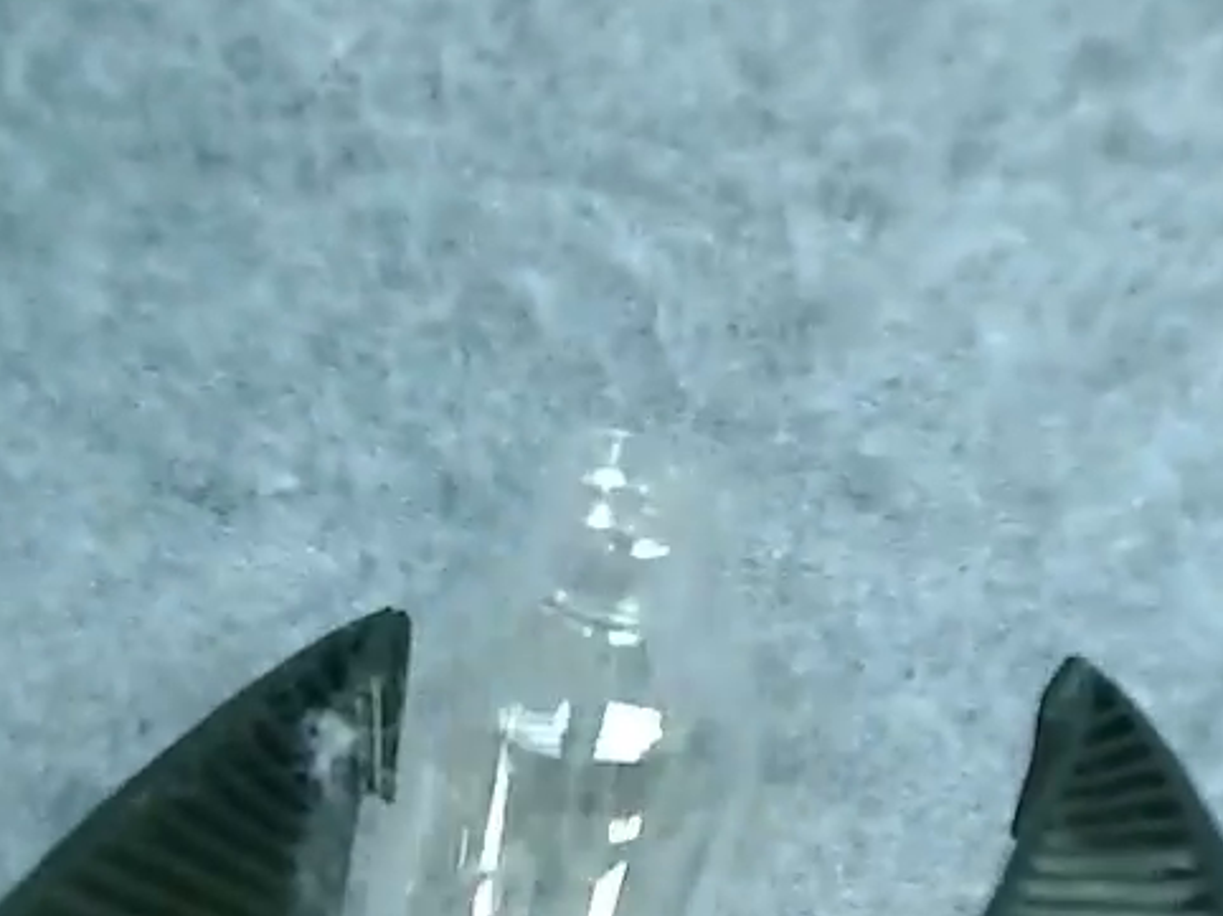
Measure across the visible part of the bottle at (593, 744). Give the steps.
Physical size: about 3.8 cm
Opposite edges: (442, 730), (720, 757)
Apparent size = sqrt((720 - 442)^2 + (757 - 730)^2) = 279 px
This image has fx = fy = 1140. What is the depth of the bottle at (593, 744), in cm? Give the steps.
Distance = focal length * physical size / apparent size = 1140 * 3.8 / 279 = 15.5 cm
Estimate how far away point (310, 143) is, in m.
0.125
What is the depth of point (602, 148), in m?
0.124
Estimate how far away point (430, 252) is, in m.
0.130
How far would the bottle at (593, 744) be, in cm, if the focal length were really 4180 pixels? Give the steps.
Distance = focal length * physical size / apparent size = 4180 * 3.8 / 279 = 56.9 cm
